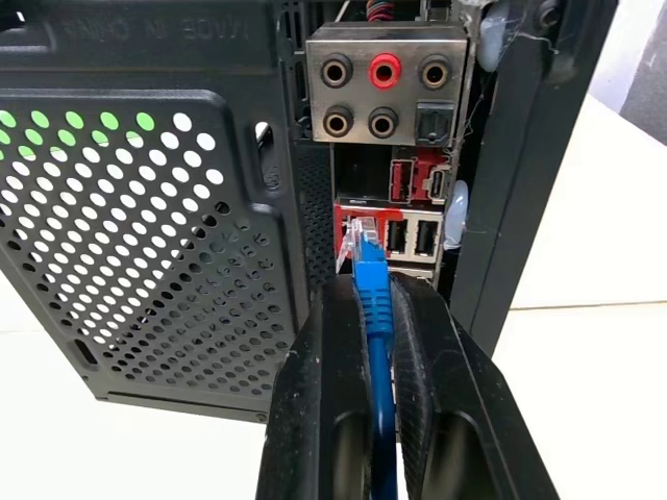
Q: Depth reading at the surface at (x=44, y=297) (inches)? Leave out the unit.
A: 6.4
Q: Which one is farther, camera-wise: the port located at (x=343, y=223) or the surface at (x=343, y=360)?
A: port located at (x=343, y=223)
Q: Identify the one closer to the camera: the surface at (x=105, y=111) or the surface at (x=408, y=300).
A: surface at (x=408, y=300)
